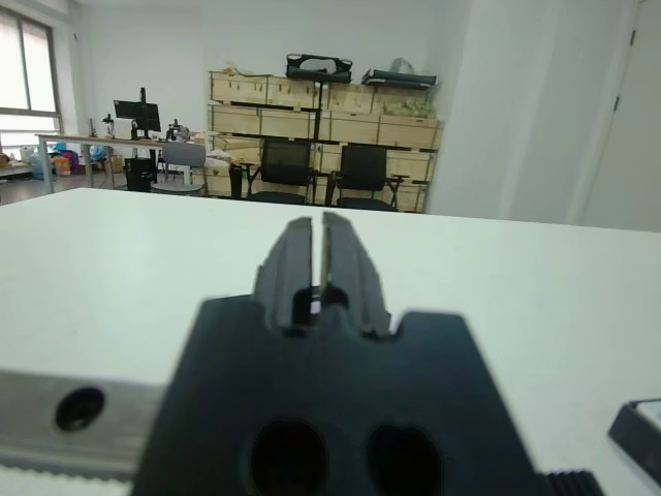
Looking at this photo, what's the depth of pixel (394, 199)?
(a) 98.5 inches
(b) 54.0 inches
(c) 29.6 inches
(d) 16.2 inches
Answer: (a)
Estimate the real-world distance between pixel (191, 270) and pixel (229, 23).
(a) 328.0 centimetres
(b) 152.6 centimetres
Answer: (a)
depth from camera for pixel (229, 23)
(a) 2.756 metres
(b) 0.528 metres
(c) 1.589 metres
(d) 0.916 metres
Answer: (a)
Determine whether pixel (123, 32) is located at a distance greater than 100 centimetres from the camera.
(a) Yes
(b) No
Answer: (a)
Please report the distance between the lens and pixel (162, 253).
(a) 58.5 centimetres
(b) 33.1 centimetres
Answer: (b)
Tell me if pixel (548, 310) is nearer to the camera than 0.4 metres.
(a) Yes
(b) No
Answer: (a)
